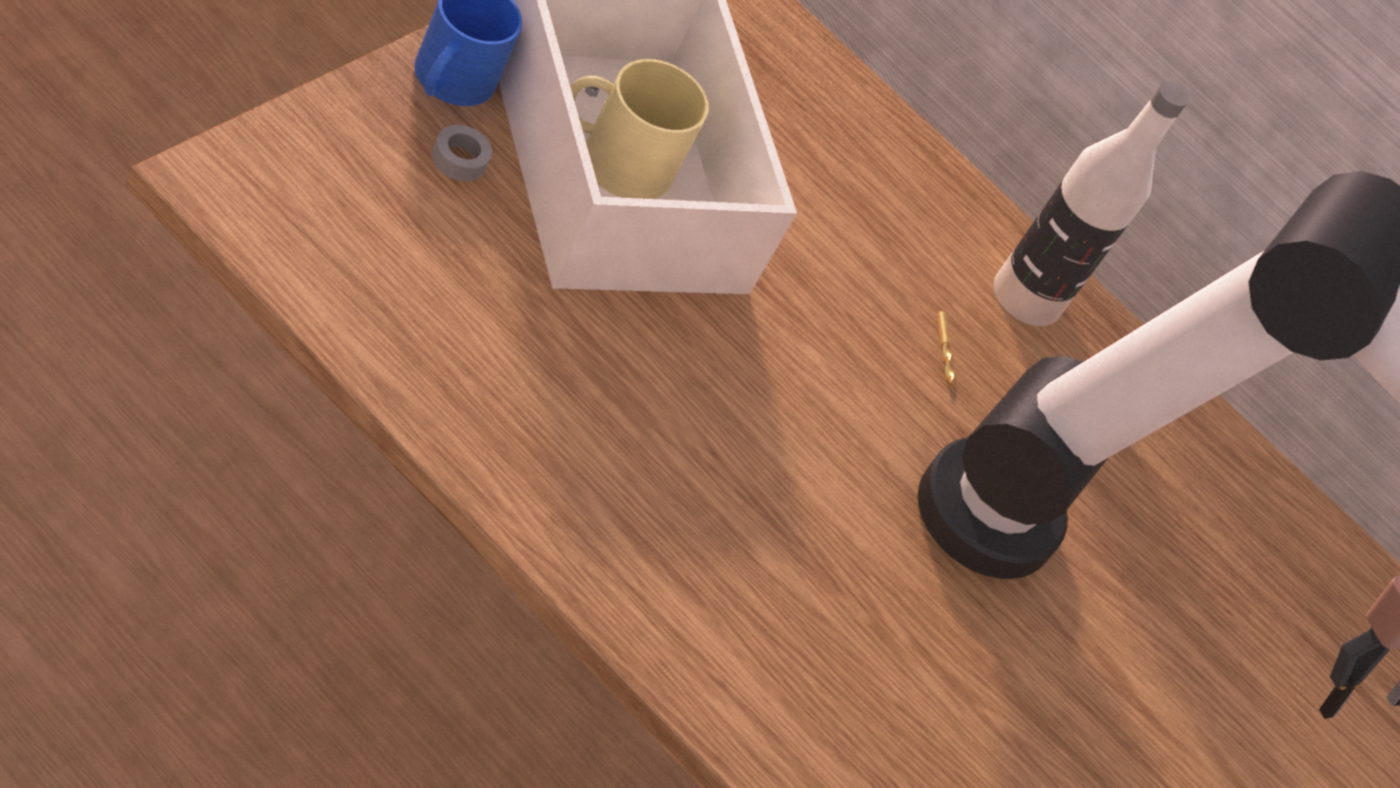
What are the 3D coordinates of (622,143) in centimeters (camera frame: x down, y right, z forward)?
(-23.3, -7.2, 233.5)

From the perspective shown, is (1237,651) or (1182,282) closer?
(1237,651)

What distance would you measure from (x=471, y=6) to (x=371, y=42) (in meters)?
1.11

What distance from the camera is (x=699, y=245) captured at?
7.500 feet

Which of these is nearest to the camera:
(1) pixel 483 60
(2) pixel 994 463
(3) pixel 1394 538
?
(2) pixel 994 463

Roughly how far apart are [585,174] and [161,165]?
374 mm

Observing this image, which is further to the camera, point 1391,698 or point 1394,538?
point 1394,538

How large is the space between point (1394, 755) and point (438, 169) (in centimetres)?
103.6

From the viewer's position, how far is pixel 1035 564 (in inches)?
88.99

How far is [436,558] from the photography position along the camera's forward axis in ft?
9.81

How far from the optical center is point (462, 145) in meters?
2.35

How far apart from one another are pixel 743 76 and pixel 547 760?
0.91 metres

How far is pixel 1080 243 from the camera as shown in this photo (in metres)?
2.39

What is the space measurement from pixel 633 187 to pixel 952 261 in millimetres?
345

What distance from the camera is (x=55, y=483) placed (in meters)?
2.87

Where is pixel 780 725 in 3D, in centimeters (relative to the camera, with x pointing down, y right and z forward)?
(27.6, 6.7, 208.5)

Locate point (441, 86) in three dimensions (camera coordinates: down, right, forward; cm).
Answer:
(-28.9, -24.3, 235.6)

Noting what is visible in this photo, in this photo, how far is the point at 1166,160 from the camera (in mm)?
2772

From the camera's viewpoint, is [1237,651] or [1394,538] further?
[1394,538]

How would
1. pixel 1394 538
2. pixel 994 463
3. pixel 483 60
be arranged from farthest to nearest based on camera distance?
pixel 1394 538, pixel 483 60, pixel 994 463

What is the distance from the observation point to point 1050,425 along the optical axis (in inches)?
84.74

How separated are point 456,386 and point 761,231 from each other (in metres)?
0.32

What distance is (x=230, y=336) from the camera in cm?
308.0
